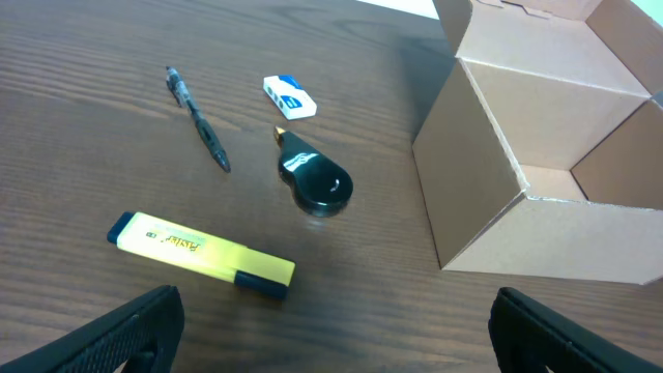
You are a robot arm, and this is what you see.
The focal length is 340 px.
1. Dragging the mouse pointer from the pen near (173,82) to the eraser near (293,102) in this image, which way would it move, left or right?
right
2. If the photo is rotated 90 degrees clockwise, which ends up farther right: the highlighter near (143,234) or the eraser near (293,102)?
the eraser
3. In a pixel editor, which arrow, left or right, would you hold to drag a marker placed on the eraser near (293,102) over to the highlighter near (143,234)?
left
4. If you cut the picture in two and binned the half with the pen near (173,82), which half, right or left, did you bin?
left
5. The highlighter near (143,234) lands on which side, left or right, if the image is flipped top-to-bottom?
left
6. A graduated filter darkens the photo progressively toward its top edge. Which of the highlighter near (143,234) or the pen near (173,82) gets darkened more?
the pen
